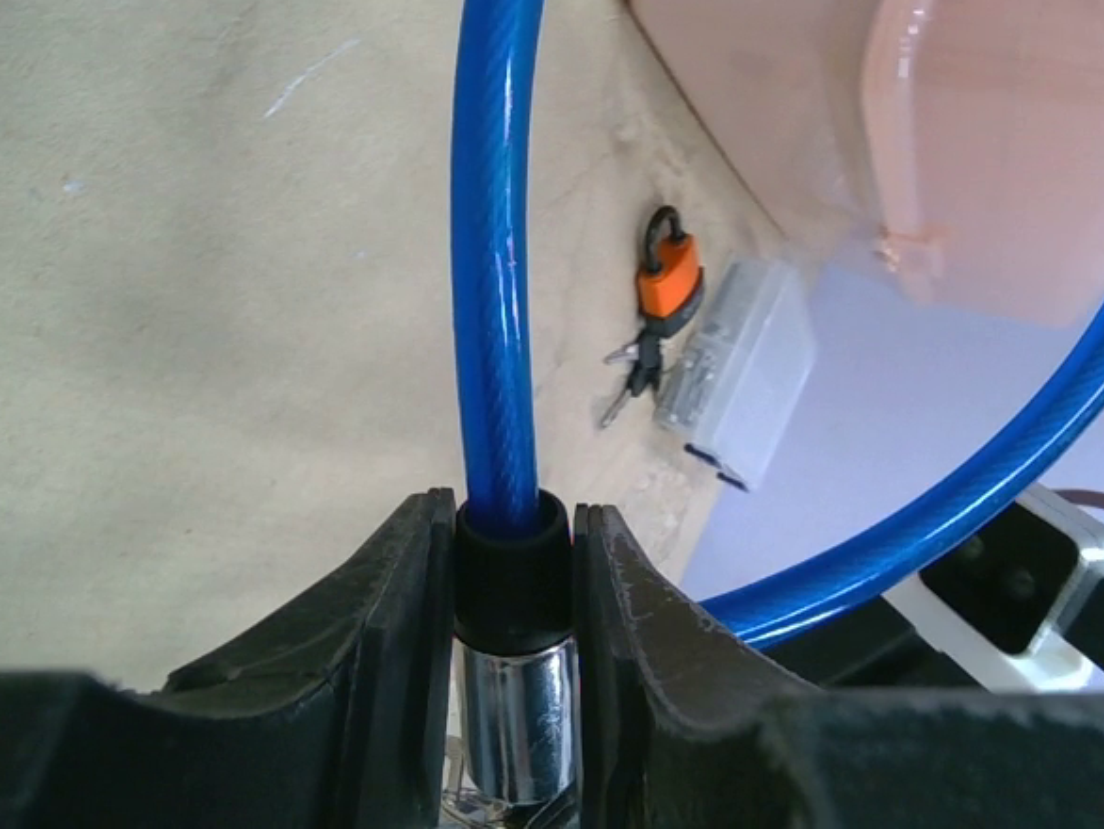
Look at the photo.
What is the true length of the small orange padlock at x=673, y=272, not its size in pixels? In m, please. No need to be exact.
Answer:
0.07 m
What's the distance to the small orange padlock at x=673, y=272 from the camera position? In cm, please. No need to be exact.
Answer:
43 cm
